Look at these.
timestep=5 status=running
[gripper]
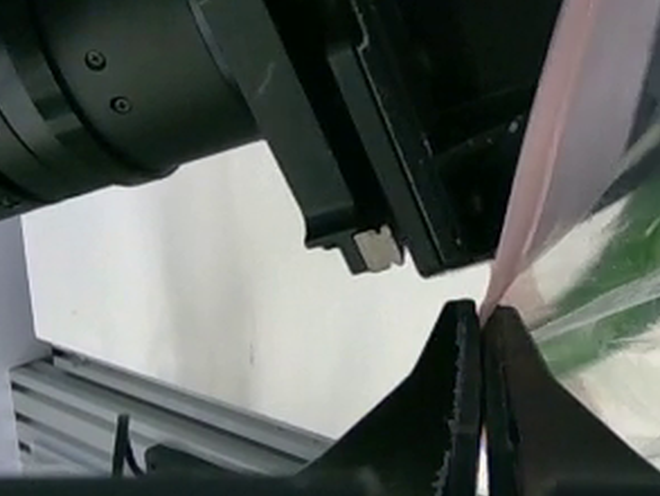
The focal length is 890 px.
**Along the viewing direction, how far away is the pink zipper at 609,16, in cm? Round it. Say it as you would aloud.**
Fifteen centimetres.

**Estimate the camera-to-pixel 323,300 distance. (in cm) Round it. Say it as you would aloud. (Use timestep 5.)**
Fifty-five centimetres.

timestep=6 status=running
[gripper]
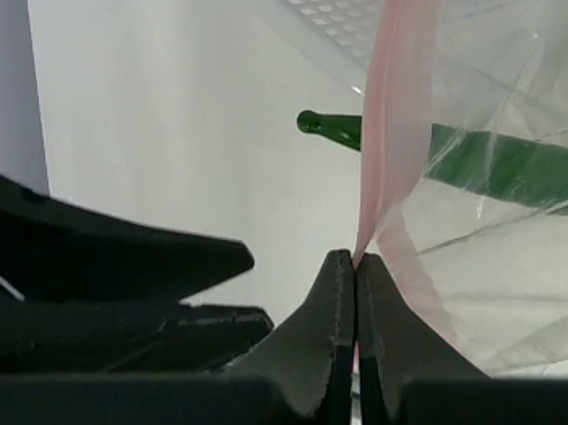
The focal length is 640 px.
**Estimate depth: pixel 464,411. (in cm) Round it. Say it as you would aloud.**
Three centimetres.

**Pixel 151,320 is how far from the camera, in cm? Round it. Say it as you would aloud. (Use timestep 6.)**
Twenty-one centimetres.

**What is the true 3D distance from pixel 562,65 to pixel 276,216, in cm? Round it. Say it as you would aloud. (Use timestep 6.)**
Twenty-seven centimetres.

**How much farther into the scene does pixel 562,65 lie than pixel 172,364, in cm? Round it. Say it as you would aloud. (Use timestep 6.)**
Ten centimetres.

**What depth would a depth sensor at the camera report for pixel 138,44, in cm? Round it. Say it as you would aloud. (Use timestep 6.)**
Sixty centimetres.

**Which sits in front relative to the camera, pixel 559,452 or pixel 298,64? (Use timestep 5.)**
Pixel 559,452.

